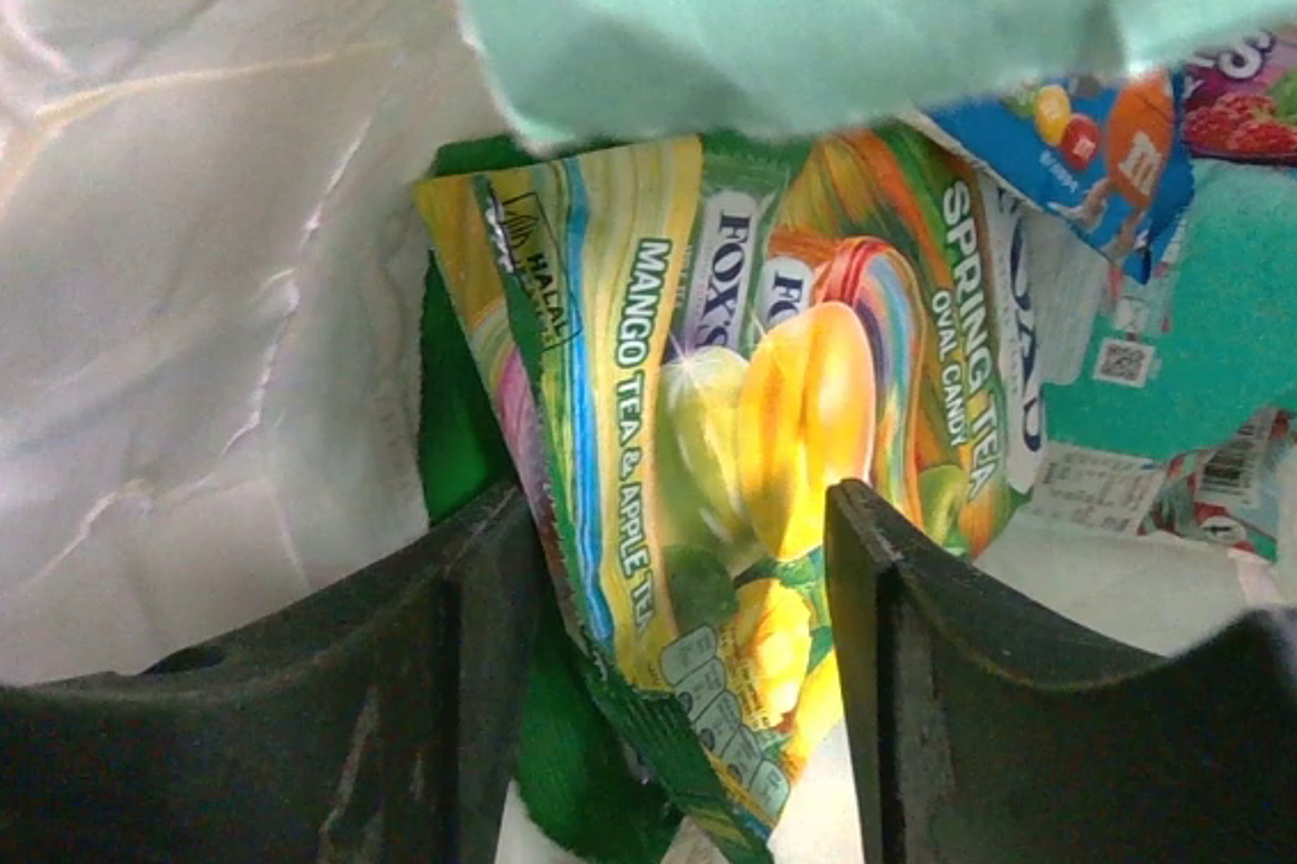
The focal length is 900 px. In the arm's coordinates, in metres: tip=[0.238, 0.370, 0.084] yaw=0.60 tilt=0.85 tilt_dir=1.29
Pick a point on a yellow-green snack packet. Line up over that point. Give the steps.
Yellow-green snack packet: pixel (750, 413)
Going straight down, the gripper lands at: (702, 485)
Offset right in the image ≈ 0.001 m
Offset up in the image ≈ 0.015 m
Image right, in the arm's axes = (cos(yaw), sin(yaw)) = (cos(0.60), sin(0.60)) = (0.825, 0.565)
Image up, in the arm's axes = (-sin(yaw), cos(yaw)) = (-0.565, 0.825)
Move = offset right × image right + offset up × image up = 0.001 × (0.825, 0.565) + 0.015 × (-0.565, 0.825) = (-0.008, 0.013) m
Target = tip + move = (0.238, 0.370) + (-0.008, 0.013) = (0.230, 0.383) m
Length of the move = √((-0.008)² + 0.013²) = 0.015 m
Lined up before the move (within 0.02 m)? 0.015 < 0.02, so yes
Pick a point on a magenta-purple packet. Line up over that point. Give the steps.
Magenta-purple packet: pixel (1277, 83)
Going straight down, the gripper lands at: (702, 485)
Offset right in the image ≈ 0.133 m
Offset up in the image ≈ 0.060 m
Image right, in the arm's axes = (cos(yaw), sin(yaw)) = (cos(0.60), sin(0.60)) = (0.825, 0.565)
Image up, in the arm's axes = (-sin(yaw), cos(yaw)) = (-0.565, 0.825)
Move = offset right × image right + offset up × image up = 0.133 × (0.825, 0.565) + 0.060 × (-0.565, 0.825) = (0.076, 0.125) m
Target = tip + move = (0.238, 0.370) + (0.076, 0.125) = (0.314, 0.495) m
Length of the move = √(0.076² + 0.125²) = 0.146 m
Lined up before the move (within 0.02 m)? 0.146 ≥ 0.02, so no
